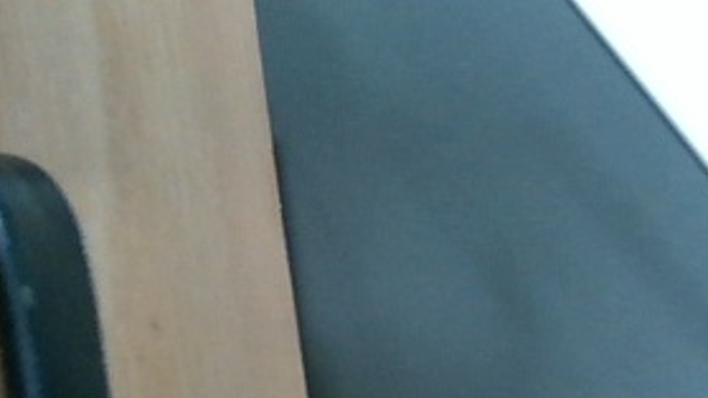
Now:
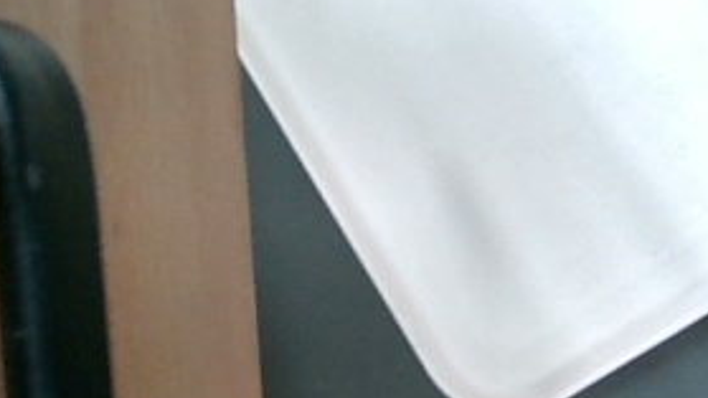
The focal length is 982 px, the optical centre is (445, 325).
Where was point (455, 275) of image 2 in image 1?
out of view
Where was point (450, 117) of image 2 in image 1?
out of view
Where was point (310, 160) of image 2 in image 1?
out of view
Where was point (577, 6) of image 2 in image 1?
out of view
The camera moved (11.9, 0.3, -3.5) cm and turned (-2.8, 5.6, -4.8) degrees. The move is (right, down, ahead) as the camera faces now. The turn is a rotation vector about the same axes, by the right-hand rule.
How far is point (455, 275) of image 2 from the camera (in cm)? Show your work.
Match in image 1: out of view, so can't triangulate
Estimated depth: about 36.9 cm
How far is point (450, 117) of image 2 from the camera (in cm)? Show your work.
Match in image 1: out of view, so can't triangulate
Estimated depth: about 36.3 cm
